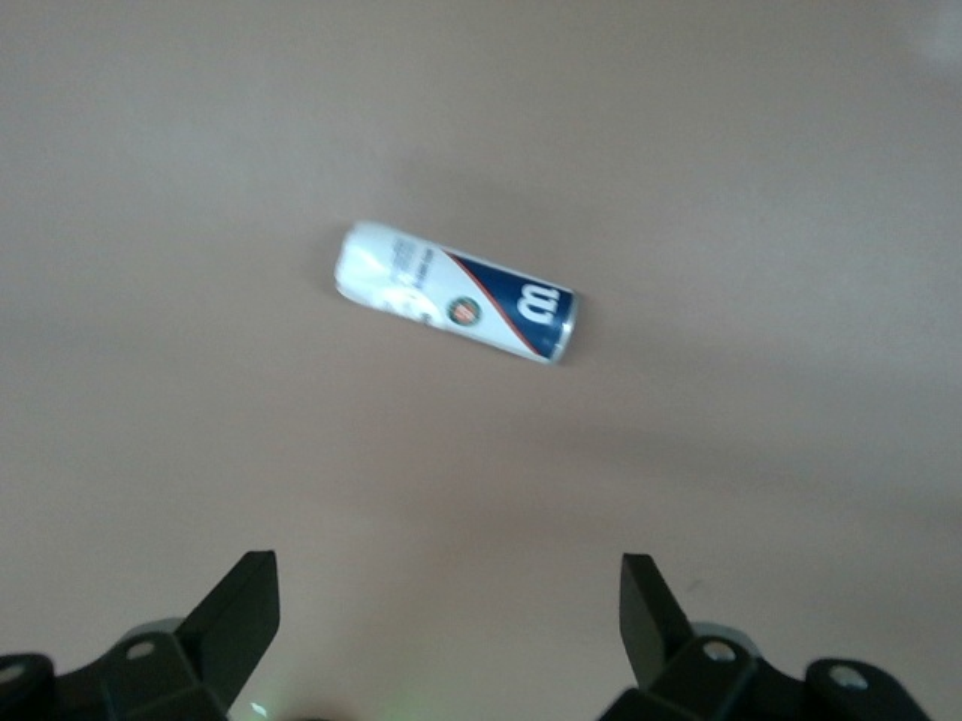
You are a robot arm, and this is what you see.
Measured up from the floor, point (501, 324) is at 77 millimetres.
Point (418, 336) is 0 millimetres above the floor.
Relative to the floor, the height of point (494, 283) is 72 millimetres.
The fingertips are 439 millimetres off the floor.
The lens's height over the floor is 588 millimetres.
